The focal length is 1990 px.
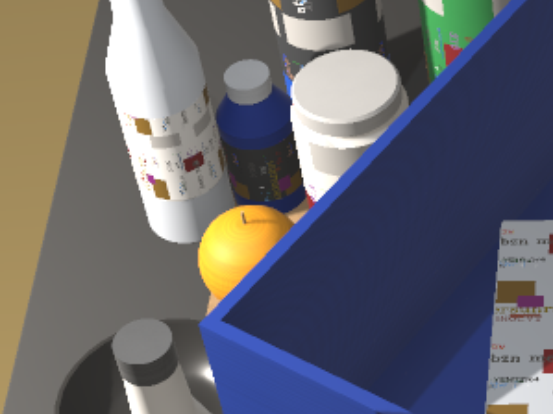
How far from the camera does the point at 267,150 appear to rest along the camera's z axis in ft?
4.36

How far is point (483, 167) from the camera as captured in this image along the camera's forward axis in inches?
49.76

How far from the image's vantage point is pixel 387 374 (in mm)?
1252

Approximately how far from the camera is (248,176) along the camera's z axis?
1.35m

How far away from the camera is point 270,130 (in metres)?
1.32

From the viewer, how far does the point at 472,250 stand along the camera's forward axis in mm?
1294
